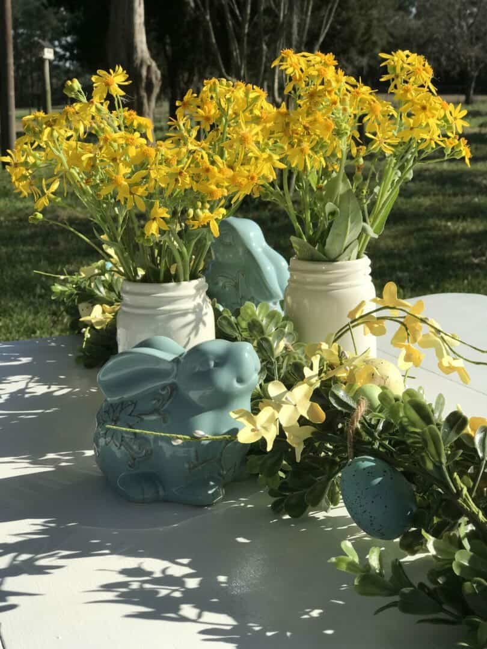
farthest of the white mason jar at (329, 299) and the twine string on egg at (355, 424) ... the white mason jar
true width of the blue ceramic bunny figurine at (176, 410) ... 5.0 inches
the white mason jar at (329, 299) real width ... 3.5 inches
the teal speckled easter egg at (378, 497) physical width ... 1.8 inches
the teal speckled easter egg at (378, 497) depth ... 33.7 inches
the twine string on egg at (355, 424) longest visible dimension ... 1.8 inches
